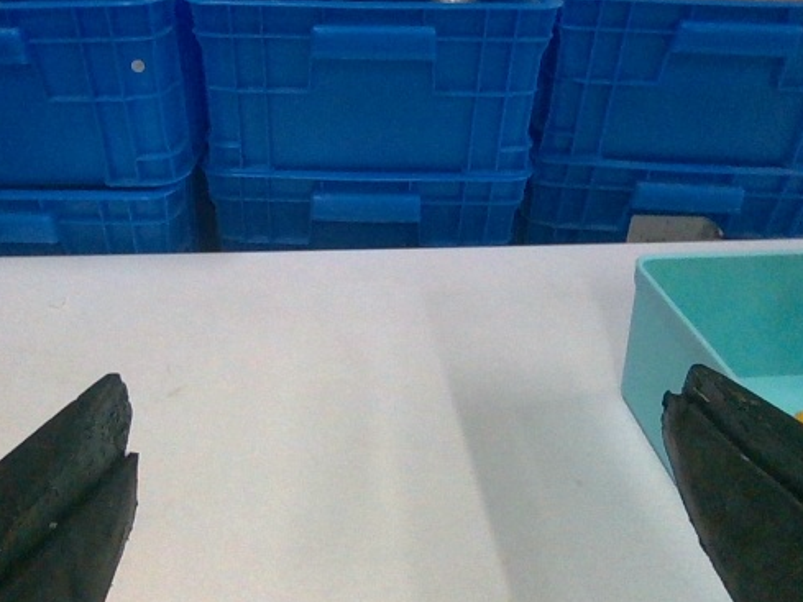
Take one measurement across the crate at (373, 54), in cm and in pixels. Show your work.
Physical span ≈ 29.0 cm
Opposite edges: (204, 54), (541, 54)
Span in the image = 541 − 204 = 337 px
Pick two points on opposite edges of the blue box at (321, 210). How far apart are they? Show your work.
Physical span ≈ 29.1 cm
Opposite edges: (217, 209), (516, 212)
Span in the image = √((516 − 217)² + (212 − 209)²) = 299 px
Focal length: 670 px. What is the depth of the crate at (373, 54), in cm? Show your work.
Depth = focal length × physical span ÷ span in the image = 670 × 29.0 ÷ 337 = 57.7 cm
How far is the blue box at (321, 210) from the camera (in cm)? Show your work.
Depth = focal length × physical span ÷ span in the image = 670 × 29.1 ÷ 299 = 65.2 cm
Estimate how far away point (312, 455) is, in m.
0.399
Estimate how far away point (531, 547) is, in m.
0.345
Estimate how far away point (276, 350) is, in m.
0.484
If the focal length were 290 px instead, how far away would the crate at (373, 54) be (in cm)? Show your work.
Depth = focal length × physical span ÷ span in the image = 290 × 29.0 ÷ 337 = 25.0 cm
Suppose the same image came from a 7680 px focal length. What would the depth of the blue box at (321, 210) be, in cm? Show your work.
Depth = focal length × physical span ÷ span in the image = 7680 × 29.1 ÷ 299 = 747.5 cm
